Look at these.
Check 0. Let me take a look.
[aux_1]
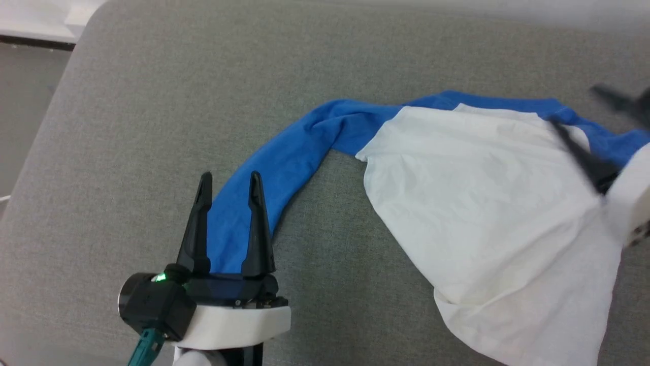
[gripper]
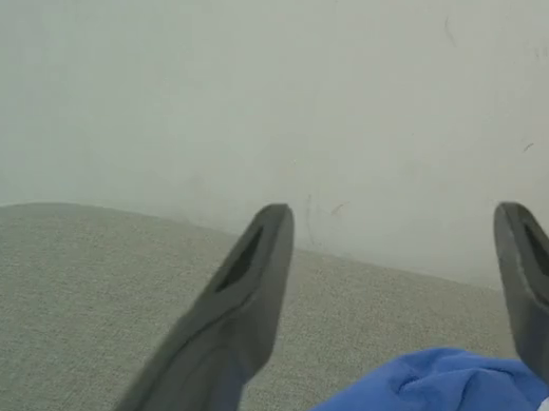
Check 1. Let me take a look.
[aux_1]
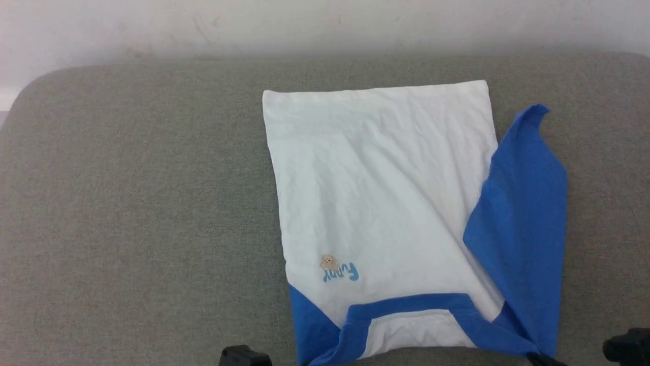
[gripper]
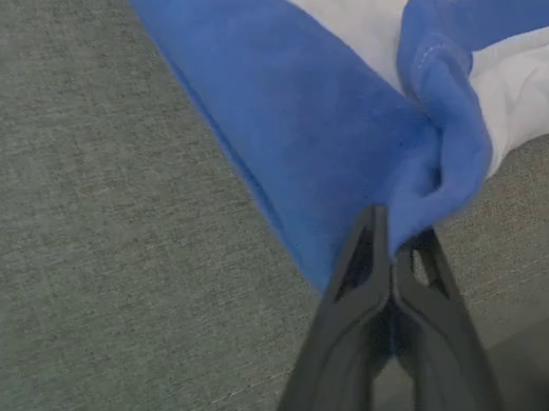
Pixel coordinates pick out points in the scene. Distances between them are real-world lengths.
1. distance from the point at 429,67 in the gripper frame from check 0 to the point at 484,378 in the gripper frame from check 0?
35.4 cm
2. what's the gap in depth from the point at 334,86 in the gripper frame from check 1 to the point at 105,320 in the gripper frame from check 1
4.4 cm
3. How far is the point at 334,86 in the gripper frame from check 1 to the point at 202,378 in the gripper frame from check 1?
10.6 cm
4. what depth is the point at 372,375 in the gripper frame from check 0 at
29.4 cm
